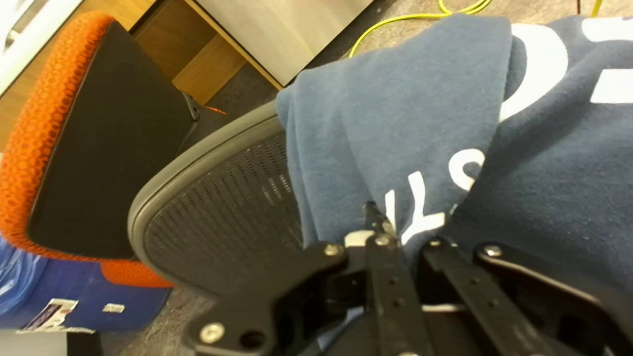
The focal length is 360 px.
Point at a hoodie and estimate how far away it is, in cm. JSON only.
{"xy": [410, 109], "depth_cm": 15.3}
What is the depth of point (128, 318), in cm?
149.2
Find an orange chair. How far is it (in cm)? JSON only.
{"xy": [55, 138], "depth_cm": 57.3}
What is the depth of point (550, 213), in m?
0.135
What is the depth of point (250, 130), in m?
0.260
